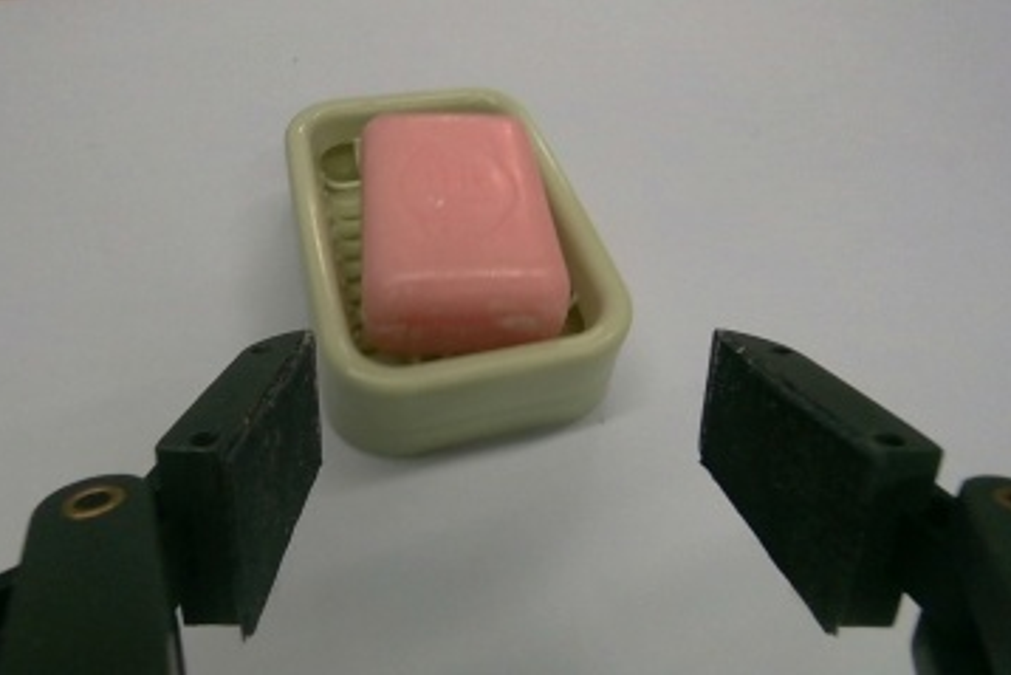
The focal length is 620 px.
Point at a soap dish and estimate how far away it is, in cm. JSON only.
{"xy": [408, 405], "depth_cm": 15.5}
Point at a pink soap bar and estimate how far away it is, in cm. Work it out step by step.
Pixel: (464, 269)
Edge pixels: (362, 234), (554, 234)
Span in the image = 554 - 362 = 192 px
Physical span ≈ 5.2 cm
Distance from the camera = focal length × physical span / span in the image = 620 × 5.2 / 192 = 16.8 cm
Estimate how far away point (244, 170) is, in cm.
23.9
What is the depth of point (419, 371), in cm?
15.1
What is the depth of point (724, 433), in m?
0.095
